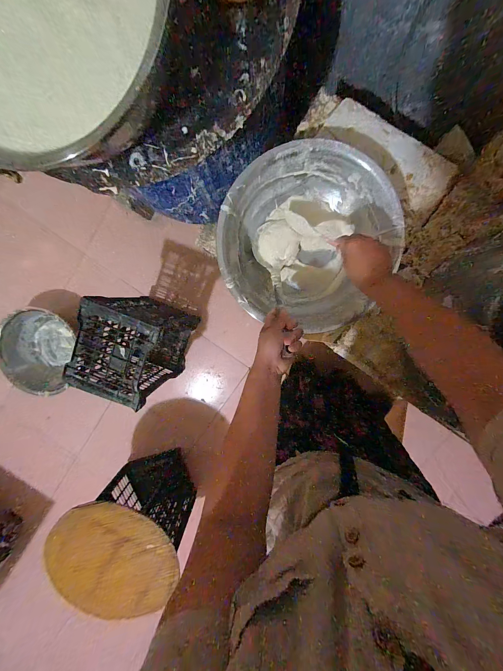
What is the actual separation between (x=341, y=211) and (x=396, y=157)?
0.531ft

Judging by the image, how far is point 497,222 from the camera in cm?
53.0

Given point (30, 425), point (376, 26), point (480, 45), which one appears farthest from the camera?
point (30, 425)

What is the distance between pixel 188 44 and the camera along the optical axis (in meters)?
0.36

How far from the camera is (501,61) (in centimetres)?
50.4

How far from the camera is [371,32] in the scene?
586 mm

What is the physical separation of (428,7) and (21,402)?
5.947 ft

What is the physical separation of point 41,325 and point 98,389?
678mm

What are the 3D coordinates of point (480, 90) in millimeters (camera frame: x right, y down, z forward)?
(497, -531, 550)

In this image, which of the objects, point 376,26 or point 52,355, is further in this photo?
point 52,355

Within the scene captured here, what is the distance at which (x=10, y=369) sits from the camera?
3.941 ft

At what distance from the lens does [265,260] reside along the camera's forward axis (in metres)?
0.62

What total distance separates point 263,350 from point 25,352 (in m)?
1.39

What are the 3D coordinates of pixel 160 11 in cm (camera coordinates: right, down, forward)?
(-10.0, -35.7, 27.9)

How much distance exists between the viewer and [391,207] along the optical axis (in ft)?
1.68

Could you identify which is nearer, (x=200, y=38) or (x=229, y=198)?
(x=200, y=38)

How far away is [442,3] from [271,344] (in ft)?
2.46

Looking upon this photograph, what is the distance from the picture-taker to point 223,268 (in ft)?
1.78

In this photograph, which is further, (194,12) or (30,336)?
(30,336)

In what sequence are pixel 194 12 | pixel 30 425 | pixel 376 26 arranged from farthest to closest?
pixel 30 425 > pixel 376 26 > pixel 194 12

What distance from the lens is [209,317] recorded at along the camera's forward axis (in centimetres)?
126.4

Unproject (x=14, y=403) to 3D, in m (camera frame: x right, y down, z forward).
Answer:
(-1.045, 0.302, 1.118)

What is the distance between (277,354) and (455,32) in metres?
0.75
